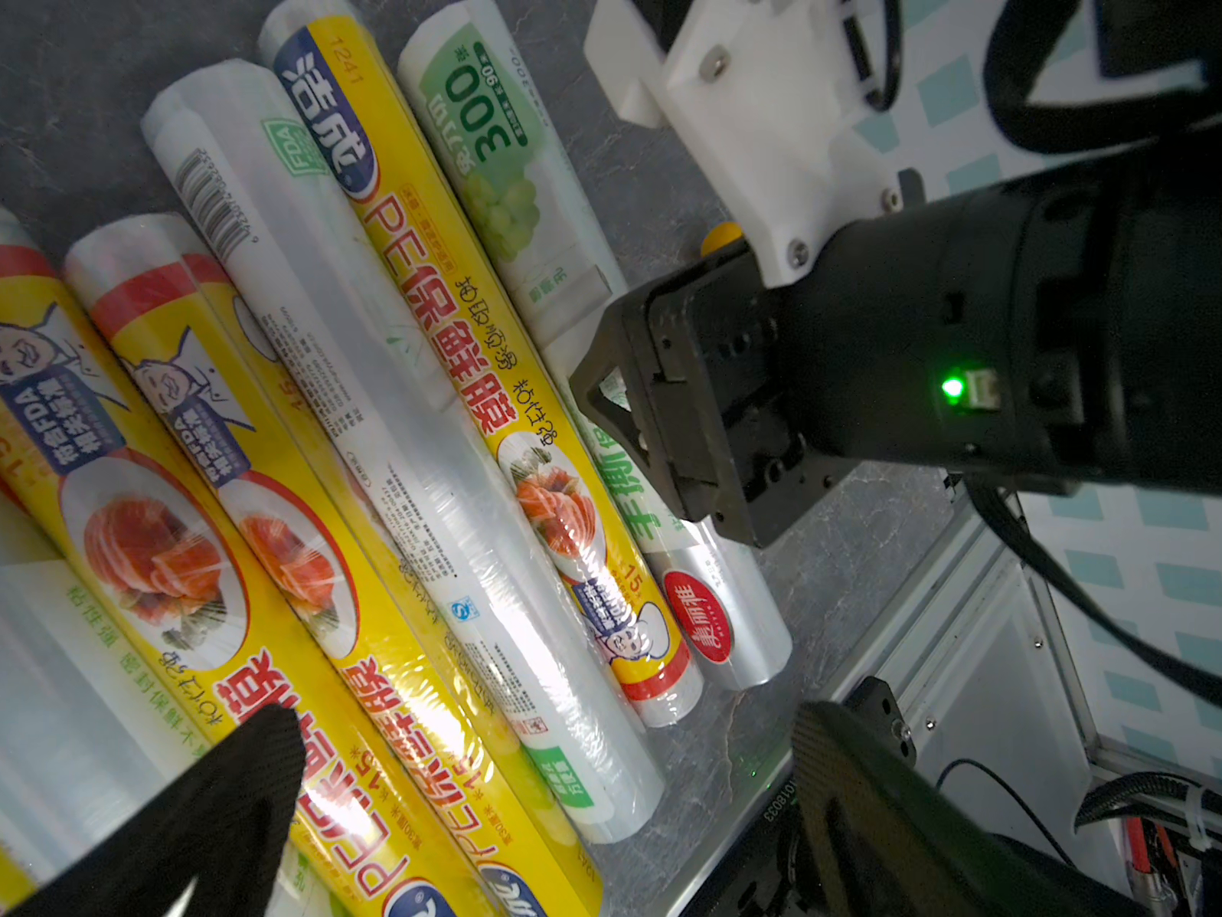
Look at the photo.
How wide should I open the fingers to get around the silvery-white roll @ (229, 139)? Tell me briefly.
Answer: Approximately 1.7in.
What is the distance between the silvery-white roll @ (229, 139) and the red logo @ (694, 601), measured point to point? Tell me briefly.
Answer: The distance is about 9.6in.
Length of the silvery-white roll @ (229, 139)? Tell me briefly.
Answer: around 11.7in
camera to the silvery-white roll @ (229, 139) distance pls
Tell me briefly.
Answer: About 6.2in.
